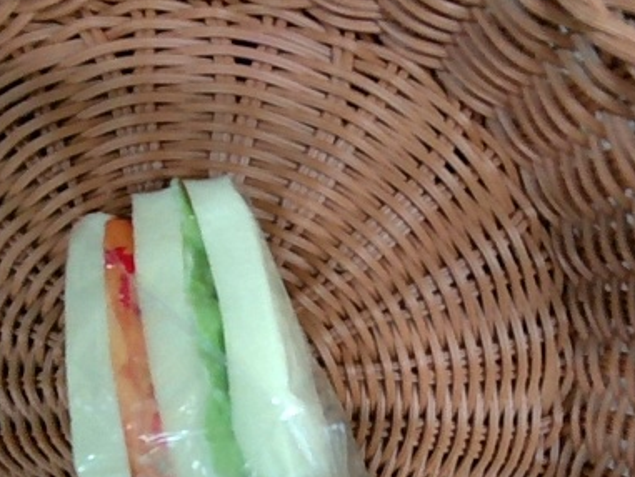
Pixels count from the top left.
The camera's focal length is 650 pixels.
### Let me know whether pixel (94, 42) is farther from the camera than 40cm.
no

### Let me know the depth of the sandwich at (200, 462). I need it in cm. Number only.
12.3

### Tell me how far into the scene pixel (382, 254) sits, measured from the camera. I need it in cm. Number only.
17.9

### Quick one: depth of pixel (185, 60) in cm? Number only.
17.4

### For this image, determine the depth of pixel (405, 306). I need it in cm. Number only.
18.1

